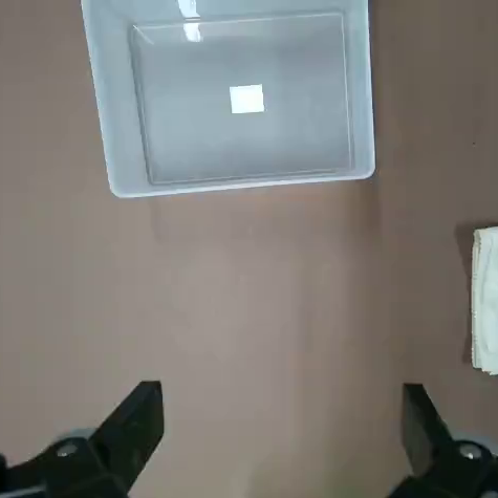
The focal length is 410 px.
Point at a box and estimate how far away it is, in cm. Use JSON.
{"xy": [233, 100], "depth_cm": 57.1}
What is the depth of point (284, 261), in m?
0.61
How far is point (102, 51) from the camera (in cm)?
48.1
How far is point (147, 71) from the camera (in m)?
0.56
